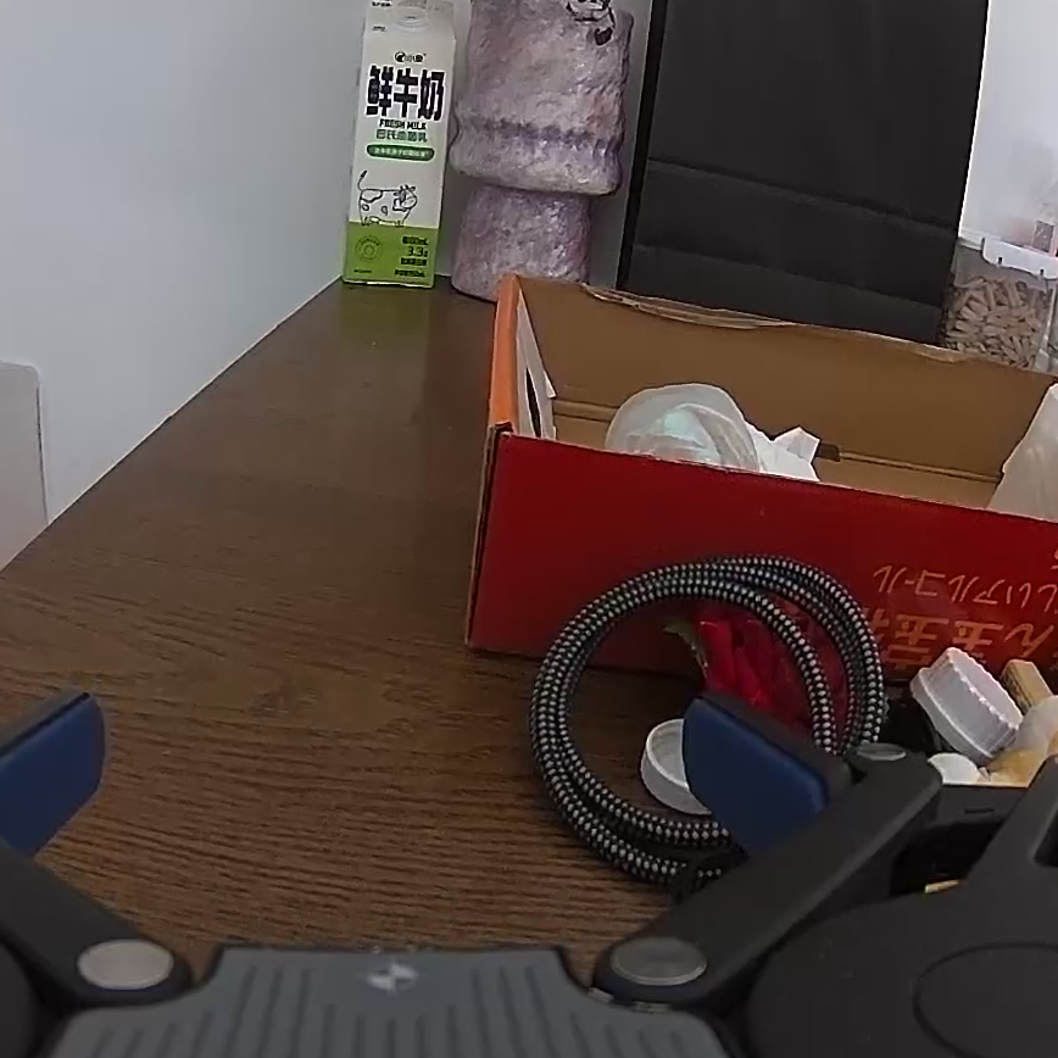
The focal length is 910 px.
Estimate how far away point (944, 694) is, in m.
0.224
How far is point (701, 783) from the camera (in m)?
0.126
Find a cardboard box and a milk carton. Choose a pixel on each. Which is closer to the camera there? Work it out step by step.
Cardboard box: pixel (920, 432), depth ≈ 43.8 cm
Milk carton: pixel (412, 35), depth ≈ 63.3 cm
Depths: 43.8 < 63.3
Answer: cardboard box
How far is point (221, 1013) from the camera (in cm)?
5.3
